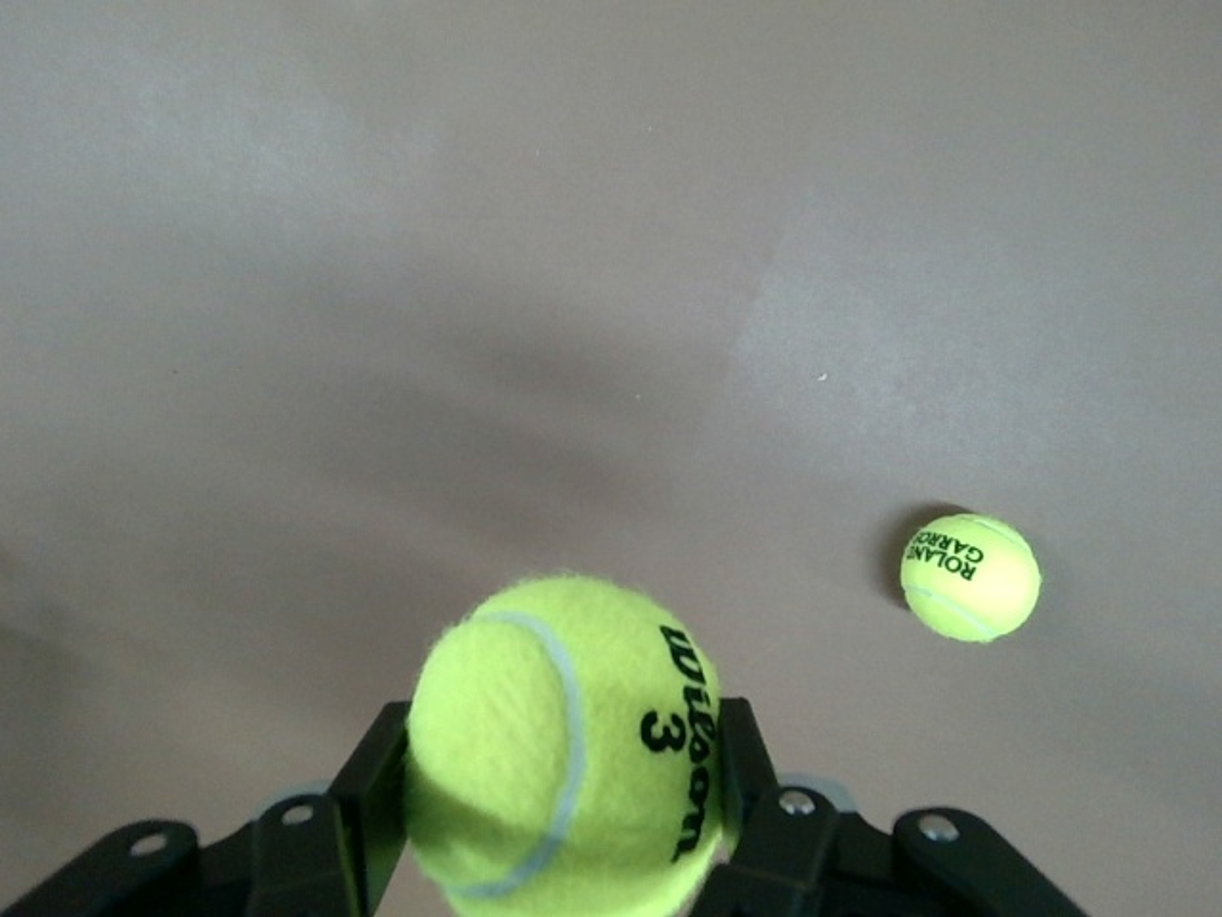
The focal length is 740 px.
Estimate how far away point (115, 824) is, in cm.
54.0
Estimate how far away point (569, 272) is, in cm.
43.7
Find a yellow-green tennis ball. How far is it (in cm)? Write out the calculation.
Location: (969, 572)
Endpoints: (970, 514), (970, 640)
Apparent size = 640 - 514 = 126 px
Actual size ≈ 6.5 cm
Depth = focal length × actual size / apparent size = 740 × 6.5 / 126 = 38.2 cm
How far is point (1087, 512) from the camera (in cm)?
41.6
